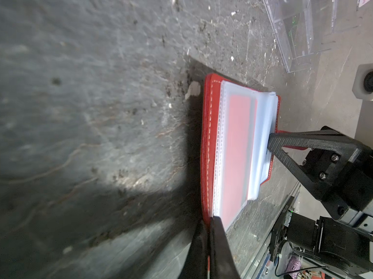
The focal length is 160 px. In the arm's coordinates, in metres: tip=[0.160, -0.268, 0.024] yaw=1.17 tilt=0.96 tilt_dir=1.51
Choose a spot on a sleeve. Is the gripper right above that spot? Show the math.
Sleeve: at (237, 155)
Where the gripper would land: (189, 220)
Offset right in the picture ≈ 0.033 m
Offset up in the picture ≈ 0.036 m
Picture right, in the arm's axes = (cos(yaw), sin(yaw)) = (cos(1.17), sin(1.17)) = (0.390, 0.921)
Picture up, in the arm's axes = (-sin(yaw), cos(yaw)) = (-0.921, 0.390)
Move = offset right × picture right + offset up × picture up = 0.033 × (0.390, 0.921) + 0.036 × (-0.921, 0.390) = (-0.020, 0.044) m
Goal = tip + move = (0.160, -0.268) + (-0.020, 0.044) = (0.140, -0.224) m
Distance to move = √((-0.020)² + 0.044²) = 0.048 m
Lined up (within 0.02 m)? 0.048 ≥ 0.02, so no
